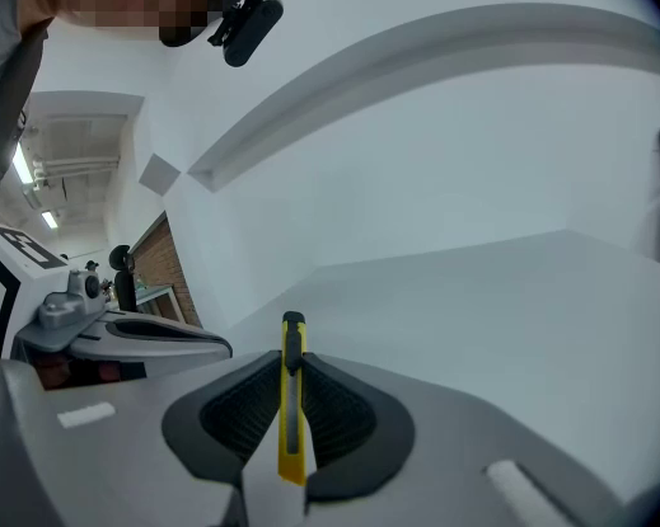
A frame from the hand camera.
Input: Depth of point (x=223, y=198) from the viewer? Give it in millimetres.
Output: Roughly 1065 mm.
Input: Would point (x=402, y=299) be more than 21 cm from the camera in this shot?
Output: yes
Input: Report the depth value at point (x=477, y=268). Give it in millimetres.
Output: It's roughly 461 mm from the lens.
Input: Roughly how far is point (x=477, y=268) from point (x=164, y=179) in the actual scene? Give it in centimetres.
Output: Just about 171.4 cm.
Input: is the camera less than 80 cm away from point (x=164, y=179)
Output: no
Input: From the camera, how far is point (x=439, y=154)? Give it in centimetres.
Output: 57.8 cm, roughly.
